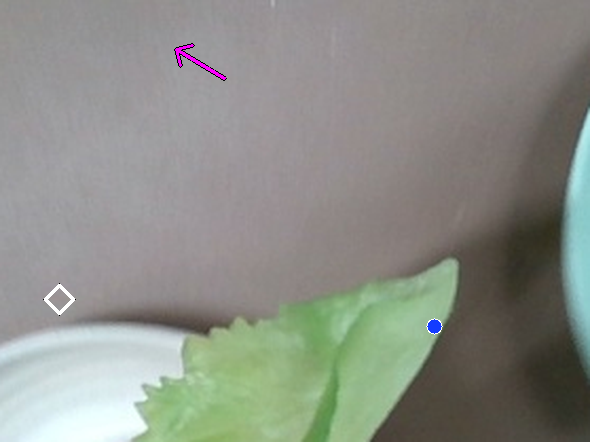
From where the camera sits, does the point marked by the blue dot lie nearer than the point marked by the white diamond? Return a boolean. true
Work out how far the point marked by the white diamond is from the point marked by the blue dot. about 177 mm
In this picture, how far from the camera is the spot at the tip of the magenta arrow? about 272 mm
